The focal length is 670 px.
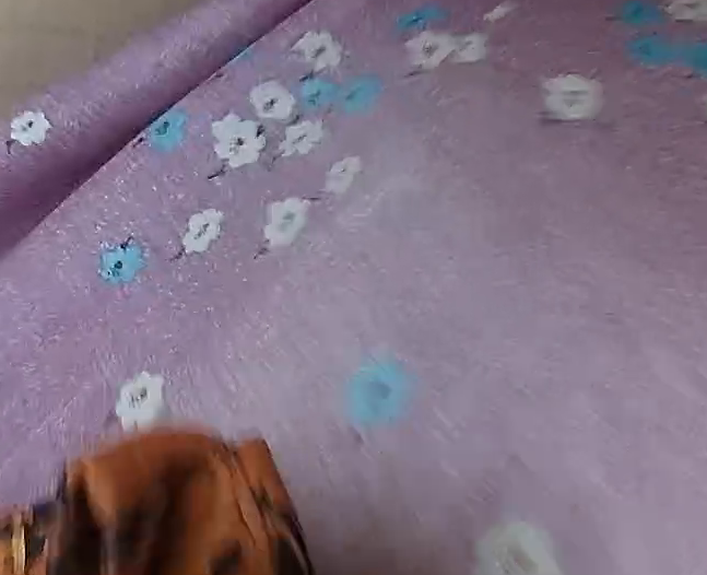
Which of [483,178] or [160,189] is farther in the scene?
[160,189]

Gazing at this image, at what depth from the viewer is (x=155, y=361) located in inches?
8.74

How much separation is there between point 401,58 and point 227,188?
90 millimetres

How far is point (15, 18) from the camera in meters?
0.304

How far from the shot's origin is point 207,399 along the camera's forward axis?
0.201m

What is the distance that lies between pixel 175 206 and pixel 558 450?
0.185 metres

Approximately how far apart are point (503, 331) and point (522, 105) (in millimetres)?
91

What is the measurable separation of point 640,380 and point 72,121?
11.04 inches

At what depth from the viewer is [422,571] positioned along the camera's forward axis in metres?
0.143

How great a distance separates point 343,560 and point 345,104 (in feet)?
0.583

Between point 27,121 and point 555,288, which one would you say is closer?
point 555,288

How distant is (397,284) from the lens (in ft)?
0.653

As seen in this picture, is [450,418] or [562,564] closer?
[562,564]

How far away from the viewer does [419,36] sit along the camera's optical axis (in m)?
0.272

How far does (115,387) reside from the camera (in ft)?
0.731

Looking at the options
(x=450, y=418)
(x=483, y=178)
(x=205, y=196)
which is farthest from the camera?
(x=205, y=196)

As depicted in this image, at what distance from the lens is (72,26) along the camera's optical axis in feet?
1.004

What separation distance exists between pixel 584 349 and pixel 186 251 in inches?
5.99

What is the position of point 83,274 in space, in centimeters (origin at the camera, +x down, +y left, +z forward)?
(-0.8, 11.4, 27.4)

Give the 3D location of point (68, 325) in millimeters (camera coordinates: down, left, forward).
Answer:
(13, 115, 258)

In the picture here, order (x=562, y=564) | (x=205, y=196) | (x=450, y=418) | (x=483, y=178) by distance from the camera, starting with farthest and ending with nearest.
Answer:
(x=205, y=196), (x=483, y=178), (x=450, y=418), (x=562, y=564)

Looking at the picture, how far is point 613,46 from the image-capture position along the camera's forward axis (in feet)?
0.737

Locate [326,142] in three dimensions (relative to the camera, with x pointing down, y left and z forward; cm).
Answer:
(-5.5, 0.8, 25.6)
